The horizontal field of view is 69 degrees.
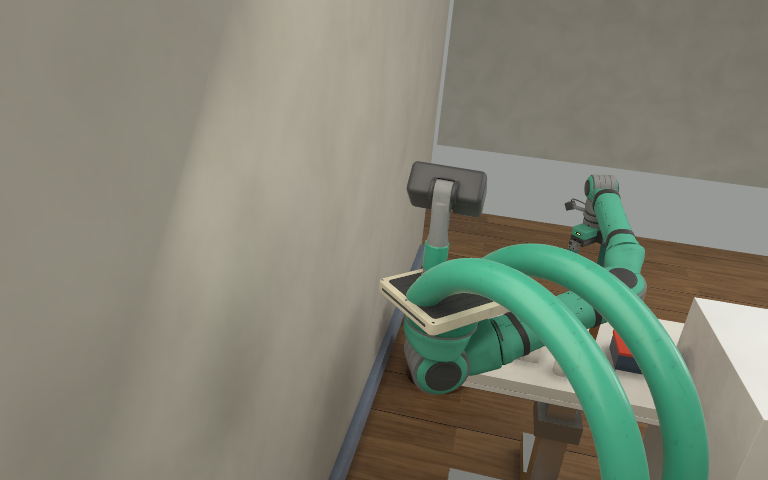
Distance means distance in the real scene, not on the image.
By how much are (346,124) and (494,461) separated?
1750mm

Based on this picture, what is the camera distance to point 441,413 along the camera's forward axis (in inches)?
111.15

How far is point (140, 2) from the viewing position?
0.663m

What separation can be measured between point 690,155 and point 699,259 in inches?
104.93

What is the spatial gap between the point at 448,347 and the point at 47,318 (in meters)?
0.705

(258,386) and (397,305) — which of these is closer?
(397,305)

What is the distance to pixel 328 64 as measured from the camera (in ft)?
4.582

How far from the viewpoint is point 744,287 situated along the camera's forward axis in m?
4.361

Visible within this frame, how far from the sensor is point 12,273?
543 mm

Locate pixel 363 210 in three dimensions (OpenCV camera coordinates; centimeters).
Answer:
(-7.6, -11.0, 208.0)

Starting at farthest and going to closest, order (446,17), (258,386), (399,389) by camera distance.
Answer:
(446,17), (399,389), (258,386)

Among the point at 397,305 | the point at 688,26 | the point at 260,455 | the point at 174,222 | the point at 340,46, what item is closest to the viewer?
the point at 174,222

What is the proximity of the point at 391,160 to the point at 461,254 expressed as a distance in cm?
215.8

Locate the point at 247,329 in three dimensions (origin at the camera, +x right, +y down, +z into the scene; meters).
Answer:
(-0.283, 0.185, 1.154)

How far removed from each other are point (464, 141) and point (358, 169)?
18.881ft

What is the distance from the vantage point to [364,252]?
222.6cm

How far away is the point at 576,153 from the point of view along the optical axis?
717.7 cm

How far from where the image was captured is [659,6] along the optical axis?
633.0 cm

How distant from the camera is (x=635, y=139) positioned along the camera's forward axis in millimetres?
6954

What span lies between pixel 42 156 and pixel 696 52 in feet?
24.207

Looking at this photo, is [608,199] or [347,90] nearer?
[608,199]

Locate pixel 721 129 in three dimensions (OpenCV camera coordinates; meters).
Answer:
(4.055, -1.328, 6.697)
